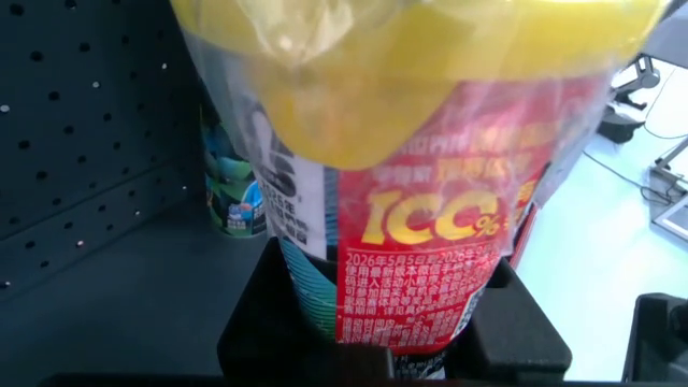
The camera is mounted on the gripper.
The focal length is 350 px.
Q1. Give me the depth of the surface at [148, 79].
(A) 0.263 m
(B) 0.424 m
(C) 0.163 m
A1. (A)

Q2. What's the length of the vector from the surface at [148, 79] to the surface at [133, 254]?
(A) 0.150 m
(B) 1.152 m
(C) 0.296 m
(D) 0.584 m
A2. (A)

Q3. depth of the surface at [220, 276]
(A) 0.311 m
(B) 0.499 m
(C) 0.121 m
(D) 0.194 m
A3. (A)

